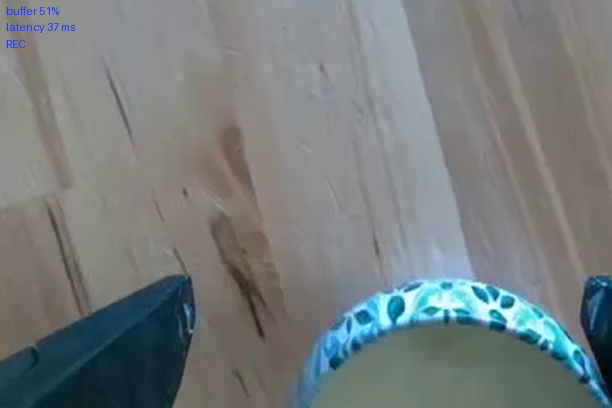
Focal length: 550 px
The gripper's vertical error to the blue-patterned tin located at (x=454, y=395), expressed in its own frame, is 1.2 cm down.
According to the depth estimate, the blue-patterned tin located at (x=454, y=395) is 9.9 cm from the camera.
